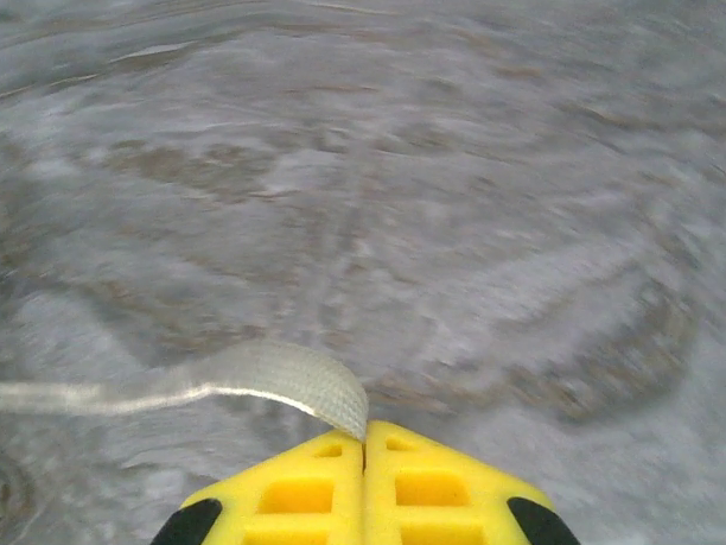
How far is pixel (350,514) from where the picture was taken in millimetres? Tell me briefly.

Along the camera's viewing axis, pixel (350,514) is 61 mm out.

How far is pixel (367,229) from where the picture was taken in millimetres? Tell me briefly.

Along the camera's viewing axis, pixel (367,229) is 296 mm out.

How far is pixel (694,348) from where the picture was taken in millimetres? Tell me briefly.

Along the camera's viewing axis, pixel (694,348) is 263 mm out.

